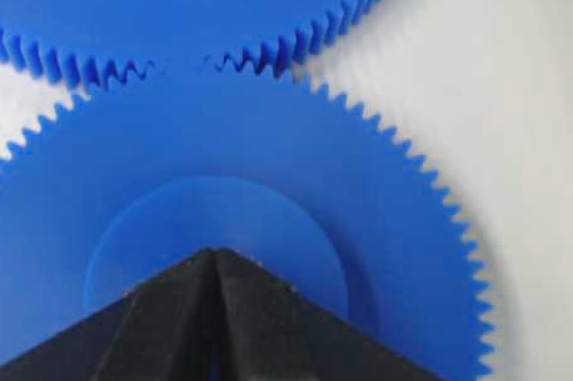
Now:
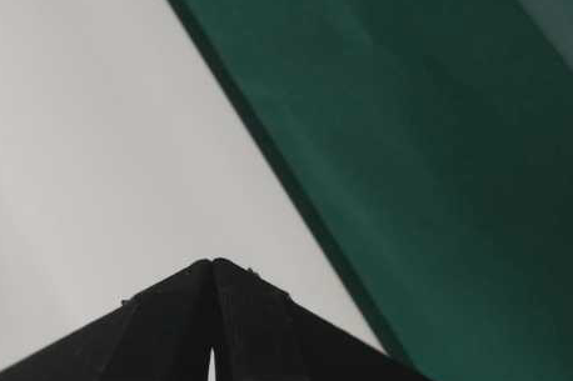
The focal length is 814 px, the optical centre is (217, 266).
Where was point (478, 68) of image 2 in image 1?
out of view
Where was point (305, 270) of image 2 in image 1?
out of view
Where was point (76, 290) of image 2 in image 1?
out of view
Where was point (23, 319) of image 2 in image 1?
out of view
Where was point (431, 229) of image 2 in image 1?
out of view
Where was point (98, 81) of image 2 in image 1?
out of view
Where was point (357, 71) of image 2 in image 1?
out of view
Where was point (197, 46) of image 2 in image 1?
out of view
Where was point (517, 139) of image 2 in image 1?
out of view
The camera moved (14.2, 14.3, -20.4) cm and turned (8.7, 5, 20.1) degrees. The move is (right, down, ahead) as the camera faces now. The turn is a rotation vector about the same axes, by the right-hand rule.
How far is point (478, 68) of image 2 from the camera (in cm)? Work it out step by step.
Match in image 1: out of view, so can't triangulate
Depth by eye ≈ 37.0 cm
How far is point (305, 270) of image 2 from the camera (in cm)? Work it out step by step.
Match in image 1: out of view, so can't triangulate
Depth by eye ≈ 33.4 cm
